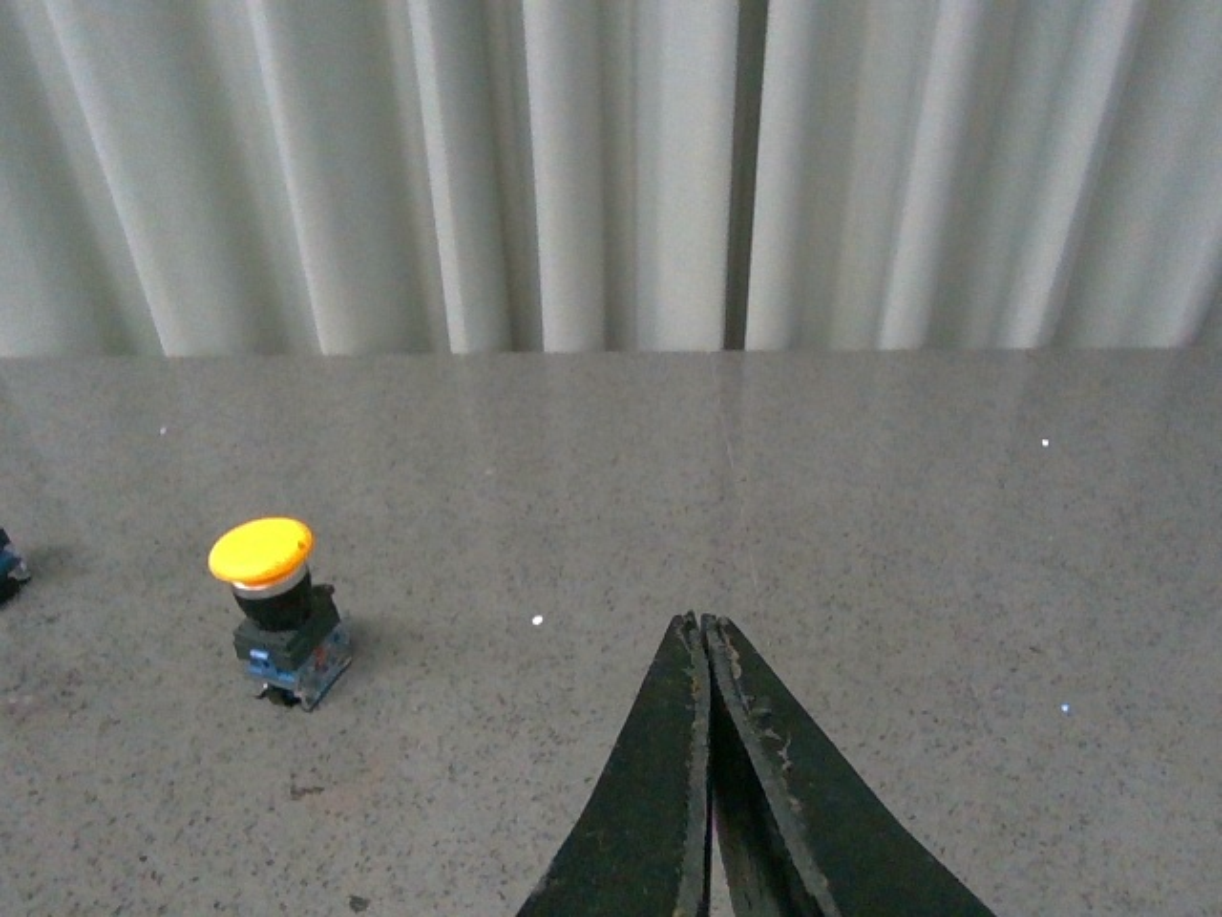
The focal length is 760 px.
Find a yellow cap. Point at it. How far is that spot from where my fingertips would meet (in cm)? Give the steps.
Where the fingertips would meet: pixel (671, 638), depth: about 10.0 cm
Yellow cap: pixel (256, 553), depth: about 30.0 cm
Forward = object depth - fingertip depth = 30.0 - 10.0 = 20.0 cm
Right of the fingertips: about -14.8 cm
Down from the fingertips: about 1.1 cm
Distance = sqrt(forward^2 + right^2 + down^2) = sqrt(20.0^2 + (-14.8)^2 + 1.1^2) = 24.9 cm
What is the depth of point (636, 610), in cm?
38.5
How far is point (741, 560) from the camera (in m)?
0.419
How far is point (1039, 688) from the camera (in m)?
0.339
